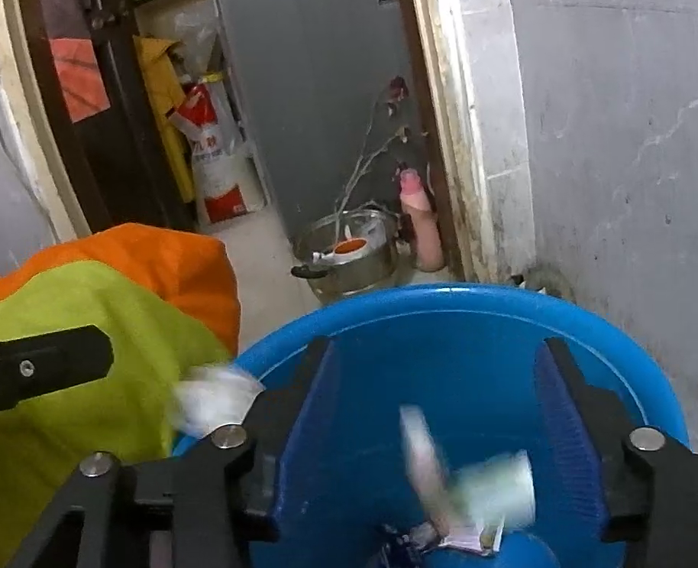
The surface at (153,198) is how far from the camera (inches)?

58.0 inches

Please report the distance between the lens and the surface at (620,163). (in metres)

0.534 metres

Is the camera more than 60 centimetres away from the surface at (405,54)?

Yes

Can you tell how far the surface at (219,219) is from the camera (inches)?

64.4 inches

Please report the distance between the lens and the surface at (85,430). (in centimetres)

19.0 centimetres

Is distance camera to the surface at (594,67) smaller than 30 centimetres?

No

